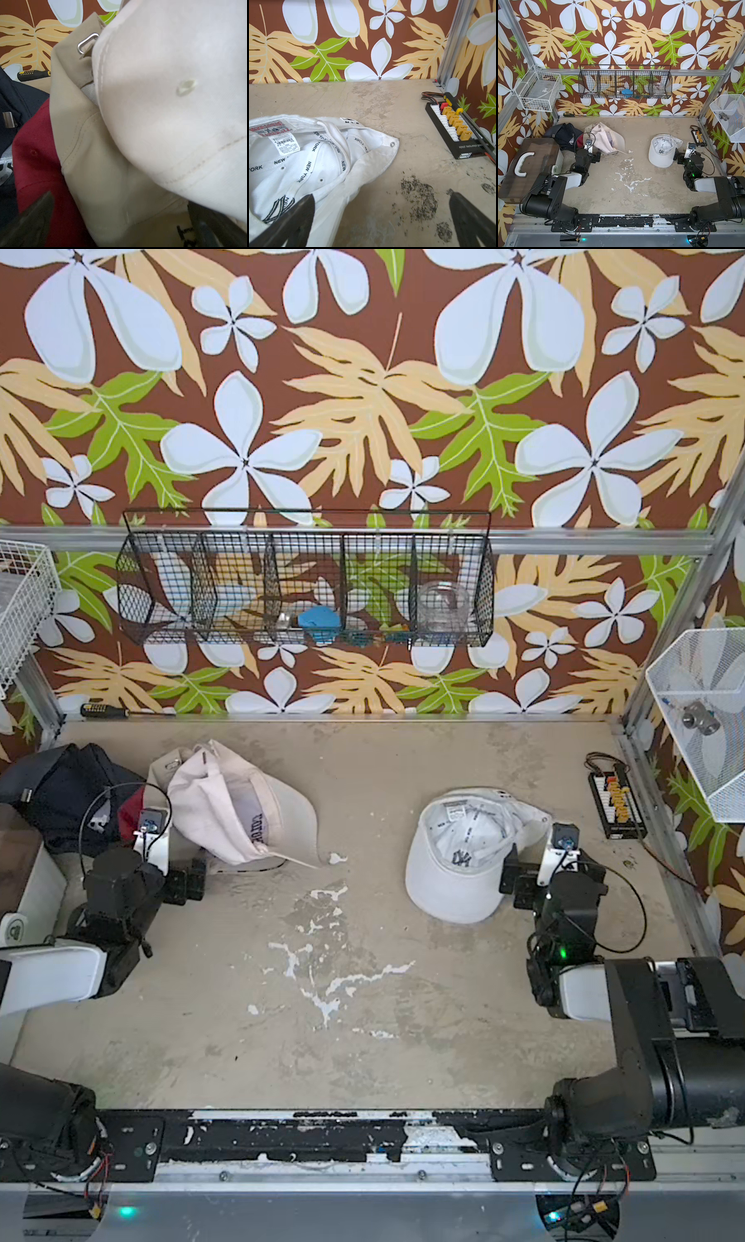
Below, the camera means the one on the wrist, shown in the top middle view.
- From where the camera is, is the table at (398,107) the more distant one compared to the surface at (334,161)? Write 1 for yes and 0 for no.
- 1
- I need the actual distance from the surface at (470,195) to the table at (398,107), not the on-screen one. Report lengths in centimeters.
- About 21.1 cm, straight-line.
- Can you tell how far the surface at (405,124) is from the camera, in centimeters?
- 29.2 cm or so.
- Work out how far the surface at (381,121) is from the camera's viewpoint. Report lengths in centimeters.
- About 29.9 cm.
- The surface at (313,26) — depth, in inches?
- Around 14.7 in.
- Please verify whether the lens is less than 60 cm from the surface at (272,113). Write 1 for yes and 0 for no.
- 1
